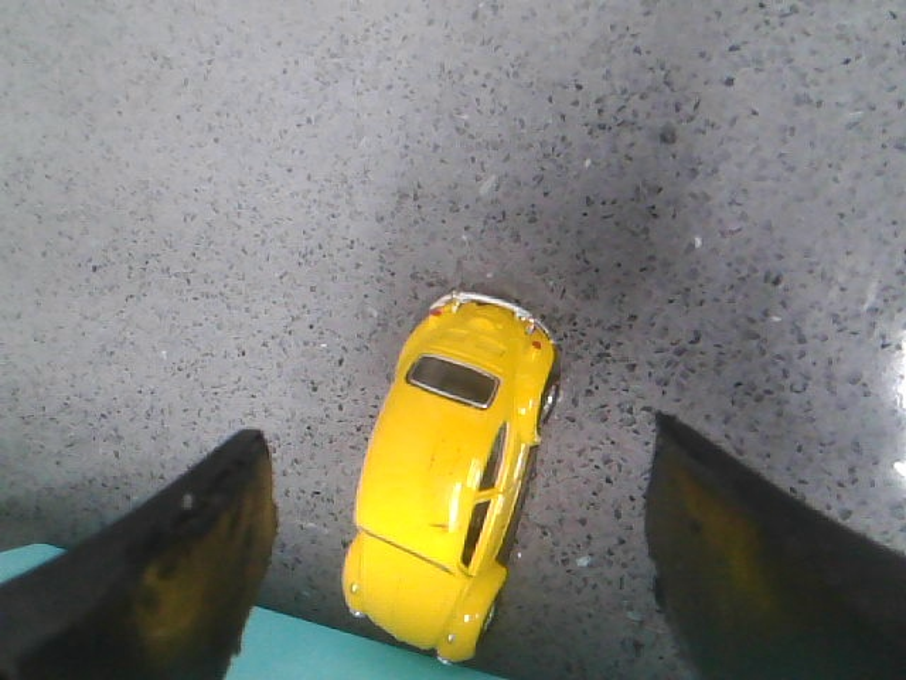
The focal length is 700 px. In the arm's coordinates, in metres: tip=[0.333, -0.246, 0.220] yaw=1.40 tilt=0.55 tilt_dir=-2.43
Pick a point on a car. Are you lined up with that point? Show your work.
Car: at (473, 393)
Spot straight below the gripper: (590, 421)
Gap right in the image ≈ -0.024 m
Gap up in the image ≈ 0.010 m
Image right, in the arm's axes = (cos(yaw), sin(yaw)) = (cos(1.40), sin(1.40)) = (0.170, 0.985)
Image up, in the arm's axes = (-sin(yaw), cos(yaw)) = (-0.985, 0.170)
Move = gap right × image right + gap up × image up = -0.024 × (0.170, 0.985) + 0.010 × (-0.985, 0.170) = (-0.014, -0.022) m
Goal = tip + move = (0.333, -0.246) + (-0.014, -0.022) = (0.319, -0.268) m
Distance to move = √((-0.014)² + (-0.022)²) = 0.026 m
Lined up (within 0.02 m)? 0.026 ≥ 0.02, so no
